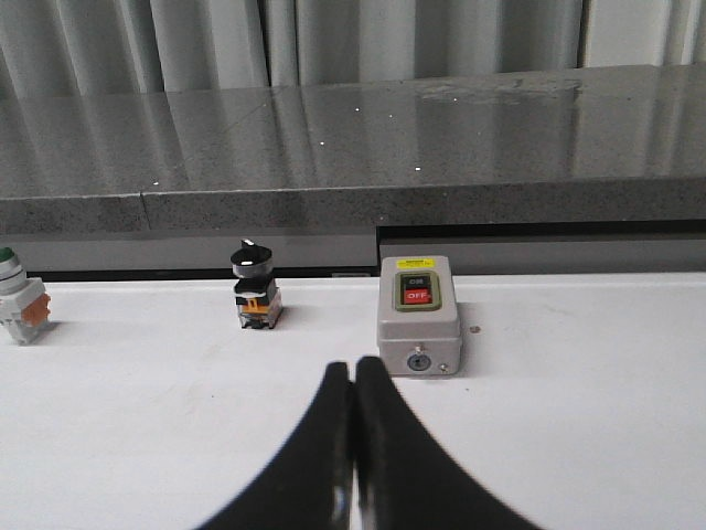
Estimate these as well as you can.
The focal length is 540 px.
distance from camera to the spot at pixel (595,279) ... 50.1 centimeters
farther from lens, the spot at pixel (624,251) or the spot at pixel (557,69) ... the spot at pixel (557,69)
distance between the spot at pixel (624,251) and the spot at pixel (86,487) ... 46.7 centimeters
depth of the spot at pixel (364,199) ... 49.3 centimeters
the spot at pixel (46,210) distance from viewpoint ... 53.4 centimeters
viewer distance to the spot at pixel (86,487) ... 32.8 centimeters
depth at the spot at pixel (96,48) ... 111.8 centimeters
